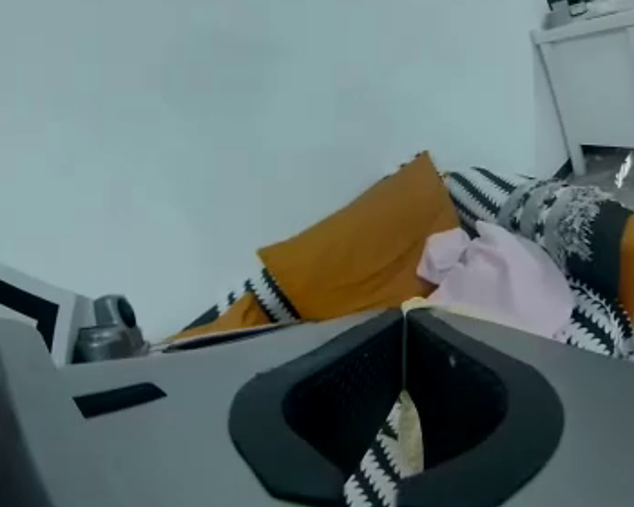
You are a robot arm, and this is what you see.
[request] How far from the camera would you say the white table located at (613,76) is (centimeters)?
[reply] 48.2
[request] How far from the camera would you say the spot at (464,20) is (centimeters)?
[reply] 63.3
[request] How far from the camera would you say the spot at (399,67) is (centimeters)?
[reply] 69.2
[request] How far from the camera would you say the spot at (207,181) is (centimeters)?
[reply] 76.3
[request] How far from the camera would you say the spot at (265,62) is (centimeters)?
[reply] 65.1
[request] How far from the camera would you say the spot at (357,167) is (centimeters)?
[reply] 80.8
